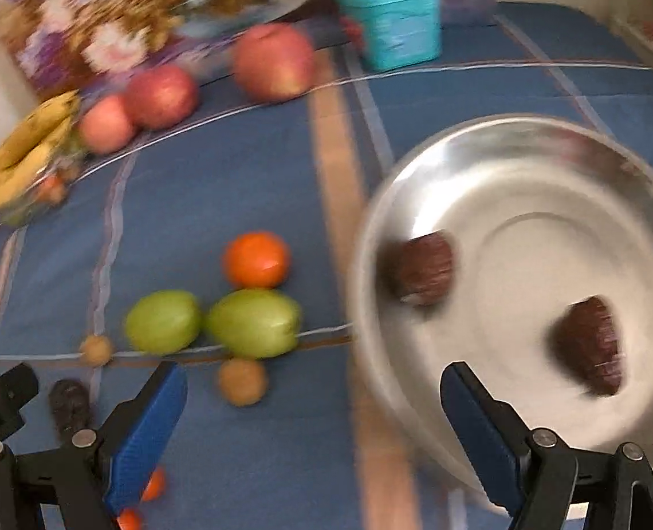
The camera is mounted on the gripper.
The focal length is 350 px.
The teal box at column 396, row 20 is how far from the camera? (in inches)
Answer: Maybe 9.5 inches.
Measure the orange at column 256, row 259 to the surface at column 65, row 313, straight line. (in inches)
Answer: It comes to 8.0 inches.
depth from camera for the steel bowl at column 531, row 152
(in inches)
Answer: 7.8 inches, roughly.
What's the camera depth reading for the surface at column 386, row 59? (in inches)
Answer: I'd say 10.9 inches.
Which is nearest the camera out of the surface at column 65, row 313 and the surface at column 276, row 311?
Answer: It looks like the surface at column 276, row 311 is nearer.
Guess how far the orange at column 256, row 259 is from the lens. (in inches)
Answer: That's 7.6 inches.
